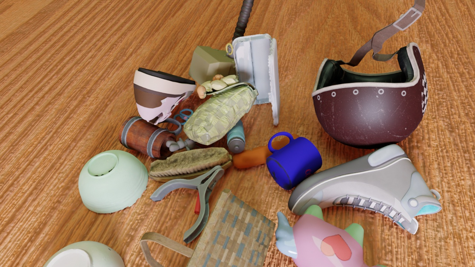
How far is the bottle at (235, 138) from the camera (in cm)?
77.5
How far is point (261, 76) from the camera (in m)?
0.751
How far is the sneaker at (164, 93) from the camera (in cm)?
83.5
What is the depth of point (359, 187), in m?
0.580
